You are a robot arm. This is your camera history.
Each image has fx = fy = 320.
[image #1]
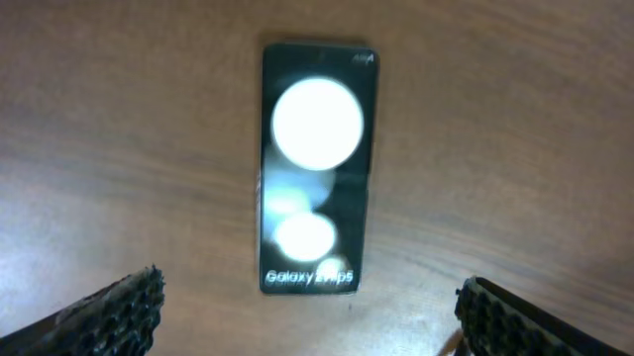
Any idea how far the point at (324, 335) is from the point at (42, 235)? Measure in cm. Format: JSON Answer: {"answer_cm": 20.1}
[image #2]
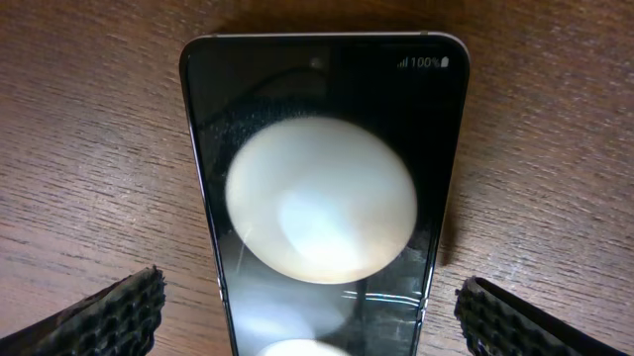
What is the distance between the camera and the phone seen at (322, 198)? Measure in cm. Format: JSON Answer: {"answer_cm": 8.9}
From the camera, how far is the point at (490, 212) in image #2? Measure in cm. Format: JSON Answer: {"answer_cm": 9.8}
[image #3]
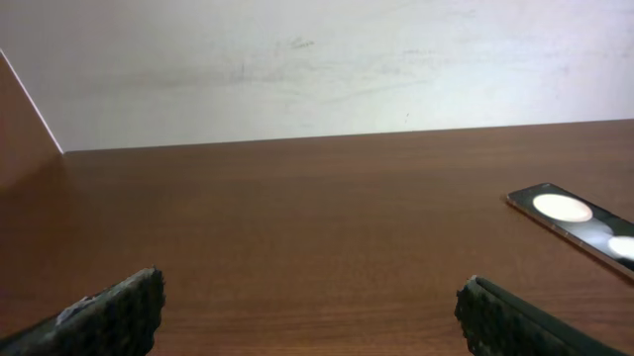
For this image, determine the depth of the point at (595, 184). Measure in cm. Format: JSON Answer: {"answer_cm": 41.6}
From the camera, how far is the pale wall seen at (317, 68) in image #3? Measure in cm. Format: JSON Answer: {"answer_cm": 56.0}
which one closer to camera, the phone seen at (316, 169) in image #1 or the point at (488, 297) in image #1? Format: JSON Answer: {"answer": "point at (488, 297) in image #1"}
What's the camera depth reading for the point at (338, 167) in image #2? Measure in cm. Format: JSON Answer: {"answer_cm": 8.6}
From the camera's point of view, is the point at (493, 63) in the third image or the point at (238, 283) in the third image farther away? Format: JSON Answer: {"answer": "point at (493, 63) in the third image"}
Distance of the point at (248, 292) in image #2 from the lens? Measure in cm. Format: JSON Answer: {"answer_cm": 11.5}
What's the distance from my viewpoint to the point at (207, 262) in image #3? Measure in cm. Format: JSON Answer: {"answer_cm": 34.4}
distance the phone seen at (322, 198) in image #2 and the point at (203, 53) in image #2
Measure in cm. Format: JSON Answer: {"answer_cm": 4.9}
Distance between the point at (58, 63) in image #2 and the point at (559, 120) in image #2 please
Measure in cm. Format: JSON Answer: {"answer_cm": 14.6}
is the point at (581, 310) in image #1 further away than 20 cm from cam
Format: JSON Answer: {"answer": true}
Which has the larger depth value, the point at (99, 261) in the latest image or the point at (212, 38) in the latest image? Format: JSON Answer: {"answer": "point at (212, 38) in the latest image"}
